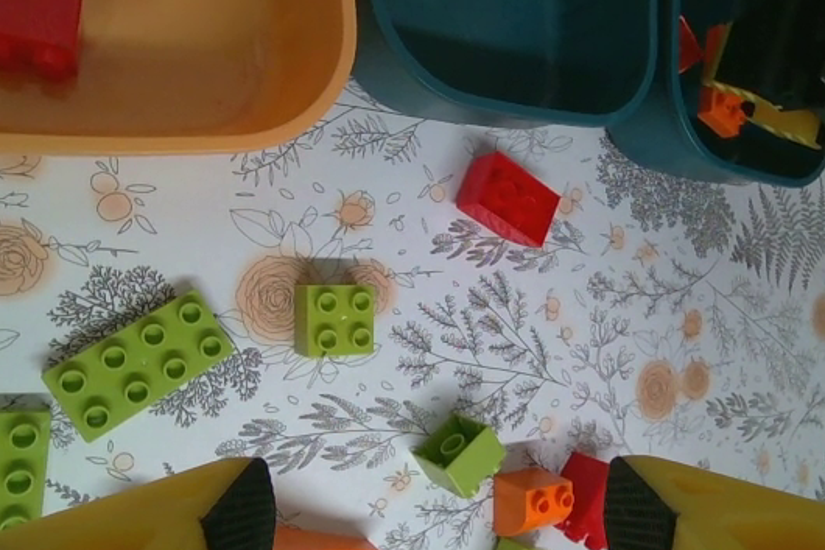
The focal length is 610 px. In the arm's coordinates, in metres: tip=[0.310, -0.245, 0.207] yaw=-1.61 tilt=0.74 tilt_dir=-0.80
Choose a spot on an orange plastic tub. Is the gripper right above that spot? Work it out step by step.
Orange plastic tub: pixel (307, 59)
Going straight down, the gripper lands at: (202, 371)
Error right in the picture ≈ 0.035 m
Error up in the picture ≈ 0.128 m
Picture right, in the arm's axes = (cos(yaw), sin(yaw)) = (cos(-1.61), sin(-1.61)) = (-0.039, -0.999)
Picture up, in the arm's axes = (-sin(yaw), cos(yaw)) = (0.999, -0.039)
Move = error right · picture right + error up · picture up = 0.035 · (-0.039, -0.999) + 0.128 · (0.999, -0.039) = (0.127, -0.040) m
Goal = tip + move = (0.310, -0.245) + (0.127, -0.040) = (0.437, -0.285) m
Distance to move = √(0.127² + (-0.040)²) = 0.133 m
Lined up (within 0.02 m)? 0.133 ≥ 0.02, so no
